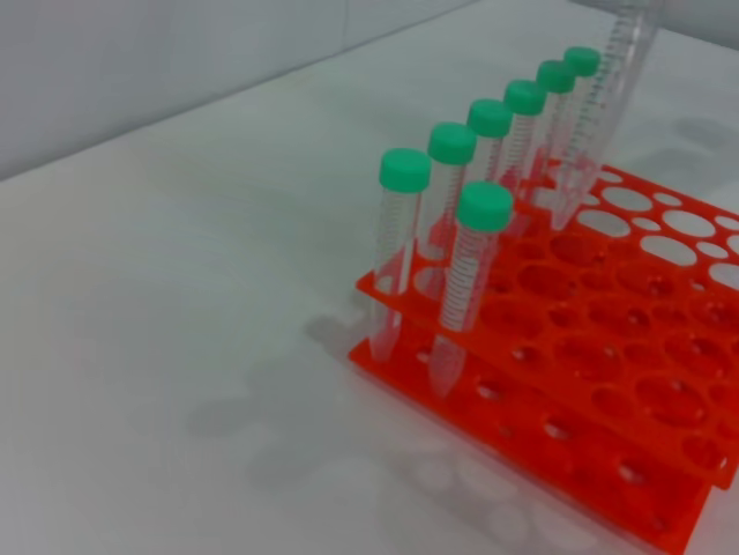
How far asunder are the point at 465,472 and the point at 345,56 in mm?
471

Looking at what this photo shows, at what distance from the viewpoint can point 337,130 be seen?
0.541m

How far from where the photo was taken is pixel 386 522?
0.278 meters

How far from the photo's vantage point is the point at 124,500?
10.79 inches

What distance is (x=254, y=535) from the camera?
0.879ft

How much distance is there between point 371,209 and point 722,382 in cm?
23.6

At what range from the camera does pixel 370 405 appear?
0.324m

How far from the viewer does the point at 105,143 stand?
0.489m

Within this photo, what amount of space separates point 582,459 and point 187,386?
0.576 ft

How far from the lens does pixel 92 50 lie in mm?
458

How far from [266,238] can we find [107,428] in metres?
0.155

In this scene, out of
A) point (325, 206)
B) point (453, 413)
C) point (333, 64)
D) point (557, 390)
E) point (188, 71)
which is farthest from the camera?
point (333, 64)

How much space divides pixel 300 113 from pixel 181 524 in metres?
0.365

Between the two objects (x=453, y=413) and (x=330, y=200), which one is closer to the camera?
(x=453, y=413)

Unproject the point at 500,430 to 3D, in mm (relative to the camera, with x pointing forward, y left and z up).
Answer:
(306, -60, -65)

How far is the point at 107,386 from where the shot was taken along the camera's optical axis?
1.042 ft

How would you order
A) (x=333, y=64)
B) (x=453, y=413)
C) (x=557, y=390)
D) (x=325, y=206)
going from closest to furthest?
(x=557, y=390)
(x=453, y=413)
(x=325, y=206)
(x=333, y=64)

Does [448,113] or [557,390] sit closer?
[557,390]

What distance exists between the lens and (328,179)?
1.573 ft

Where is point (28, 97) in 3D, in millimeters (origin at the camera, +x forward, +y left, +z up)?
(439, 206, 113)

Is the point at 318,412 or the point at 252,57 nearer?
the point at 318,412

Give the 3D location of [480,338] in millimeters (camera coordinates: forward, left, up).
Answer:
(290, -49, -24)
